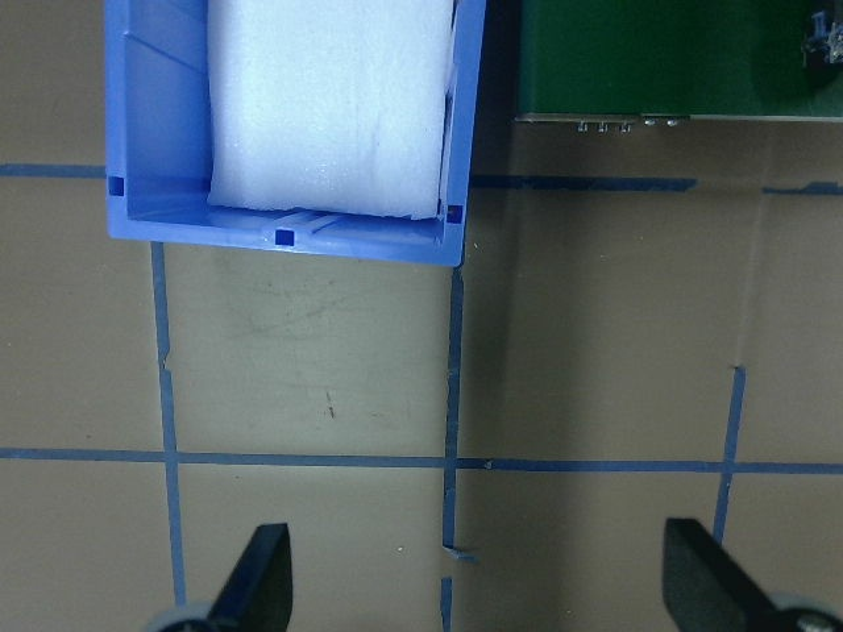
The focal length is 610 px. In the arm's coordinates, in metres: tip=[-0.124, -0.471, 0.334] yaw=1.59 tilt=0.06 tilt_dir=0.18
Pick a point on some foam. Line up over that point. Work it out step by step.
Foam: pixel (329, 88)
Spot straight below the gripper: (438, 317)
Offset right in the picture ≈ -0.074 m
Offset up in the picture ≈ 0.172 m
Picture right, in the arm's axes = (cos(yaw), sin(yaw)) = (cos(1.59), sin(1.59)) = (-0.019, 1.000)
Picture up, in the arm's axes = (-sin(yaw), cos(yaw)) = (-1.000, -0.019)
Move = offset right × picture right + offset up × picture up = -0.074 × (-0.019, 1.000) + 0.172 × (-1.000, -0.019) = (-0.171, -0.077) m
Goal = tip + move = (-0.124, -0.471) + (-0.171, -0.077) = (-0.295, -0.548) m
Distance to move = √((-0.171)² + (-0.077)²) = 0.188 m
Already lined up (within 0.02 m)? 0.188 ≥ 0.02, so no
